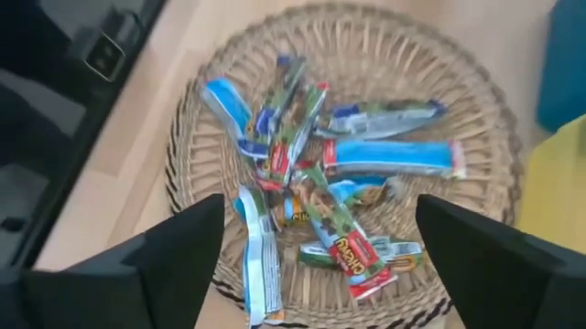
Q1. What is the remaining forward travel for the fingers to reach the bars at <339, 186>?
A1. 16.5 centimetres

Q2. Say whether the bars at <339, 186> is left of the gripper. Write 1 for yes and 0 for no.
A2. 0

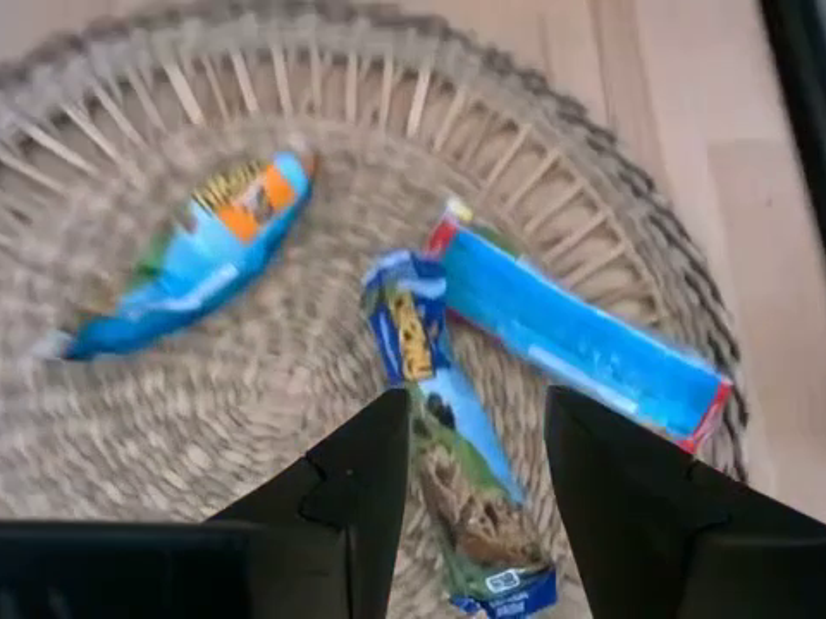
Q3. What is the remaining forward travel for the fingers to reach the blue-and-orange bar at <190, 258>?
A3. 10.3 centimetres

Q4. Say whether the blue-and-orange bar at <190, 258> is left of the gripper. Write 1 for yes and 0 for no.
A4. 1

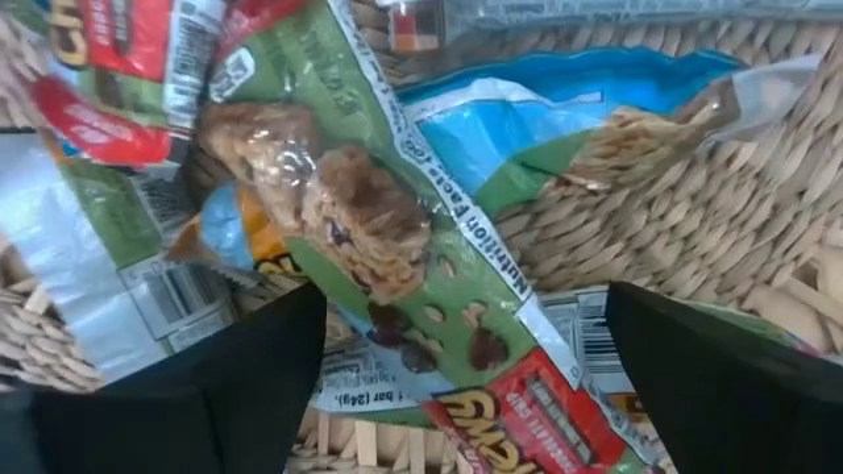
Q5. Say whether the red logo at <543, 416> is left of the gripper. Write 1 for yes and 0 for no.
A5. 0

